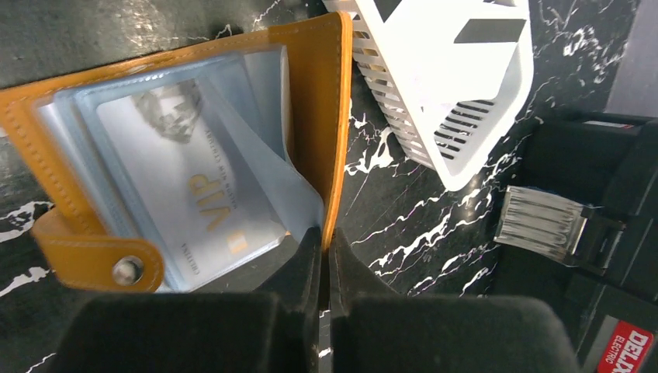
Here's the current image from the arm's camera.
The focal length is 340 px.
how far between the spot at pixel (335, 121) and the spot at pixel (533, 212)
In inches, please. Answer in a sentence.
As the crow flies, the spot at pixel (335, 121) to the spot at pixel (533, 212) is 12.1 inches.
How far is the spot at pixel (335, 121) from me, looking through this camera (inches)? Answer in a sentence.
The distance from the camera to the spot at pixel (335, 121) is 4.3 inches.
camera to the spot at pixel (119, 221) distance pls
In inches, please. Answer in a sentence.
Judging by eye, the spot at pixel (119, 221) is 4.9 inches from the camera.
